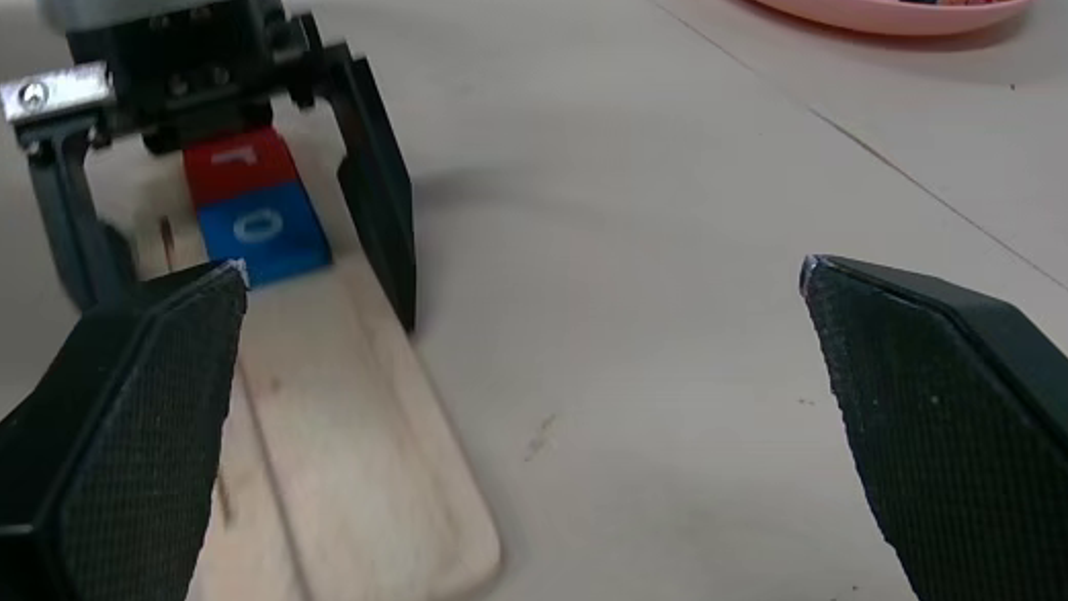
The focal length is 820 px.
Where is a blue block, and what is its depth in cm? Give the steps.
Position in the image: (265, 228)
Opposite edges: (210, 254), (317, 218)
Size in pixels = sqrt((317 - 210)^2 + (254 - 218)^2) = 113 px
Real size: about 3.2 cm
Depth = focal length * real size / size in pixels = 820 * 3.2 / 113 = 23.2 cm
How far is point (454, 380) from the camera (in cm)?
20.8
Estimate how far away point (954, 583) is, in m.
0.07
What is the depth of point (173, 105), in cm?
19.1
